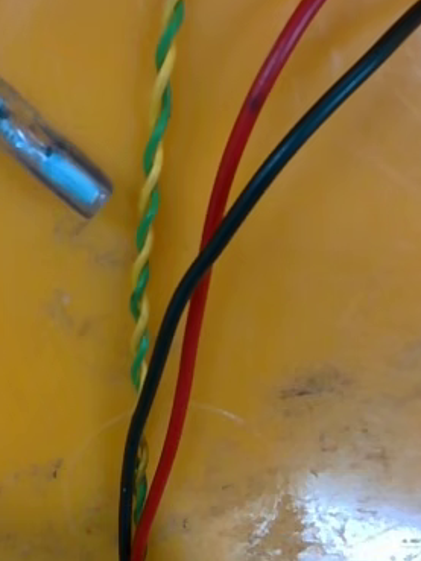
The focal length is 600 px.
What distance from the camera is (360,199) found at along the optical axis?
2.94 inches

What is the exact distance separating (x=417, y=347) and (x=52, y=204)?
5.1 centimetres

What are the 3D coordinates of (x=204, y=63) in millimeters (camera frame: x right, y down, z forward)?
(-1, -23, 67)

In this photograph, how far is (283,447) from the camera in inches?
3.36

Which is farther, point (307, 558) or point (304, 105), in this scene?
point (307, 558)

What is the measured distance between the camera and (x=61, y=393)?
0.077 metres

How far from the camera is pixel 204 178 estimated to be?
71 millimetres

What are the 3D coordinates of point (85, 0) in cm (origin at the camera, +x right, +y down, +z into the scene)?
(-1.3, -2.9, 6.3)

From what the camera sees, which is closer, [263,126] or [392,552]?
[263,126]

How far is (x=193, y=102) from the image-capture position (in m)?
0.068

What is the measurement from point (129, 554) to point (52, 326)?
0.037 meters

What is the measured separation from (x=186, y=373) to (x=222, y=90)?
35 mm

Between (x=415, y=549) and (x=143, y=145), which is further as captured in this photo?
(x=415, y=549)

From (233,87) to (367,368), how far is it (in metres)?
0.040

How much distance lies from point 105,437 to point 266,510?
2.7 cm

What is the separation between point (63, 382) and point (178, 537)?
3.2cm

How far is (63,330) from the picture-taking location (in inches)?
2.94

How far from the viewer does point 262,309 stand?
0.255ft

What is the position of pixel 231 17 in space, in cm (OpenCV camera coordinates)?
(0.2, -2.7, 6.6)

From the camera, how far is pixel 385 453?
3.47 inches

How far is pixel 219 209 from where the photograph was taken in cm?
7.2
